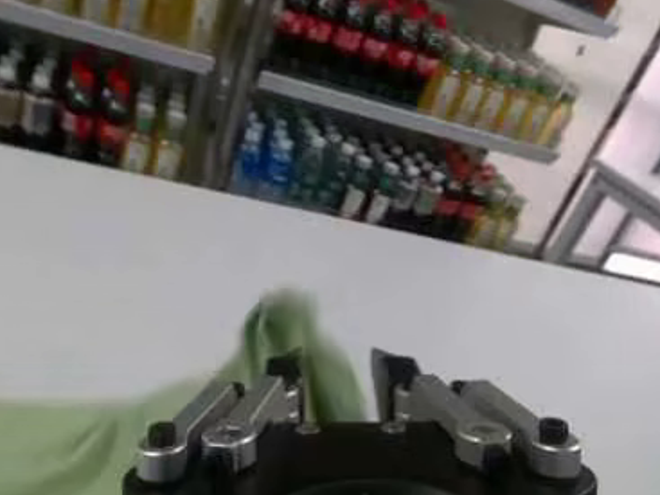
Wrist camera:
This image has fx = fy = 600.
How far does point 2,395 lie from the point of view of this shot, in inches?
It's 11.3 in away.
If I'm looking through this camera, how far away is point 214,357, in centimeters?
Depth: 36.9 cm.
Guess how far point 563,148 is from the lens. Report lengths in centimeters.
About 172.2 cm.
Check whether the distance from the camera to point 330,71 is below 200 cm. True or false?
true
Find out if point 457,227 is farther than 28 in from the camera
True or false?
true
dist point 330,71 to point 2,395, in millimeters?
The distance is about 1232 mm.
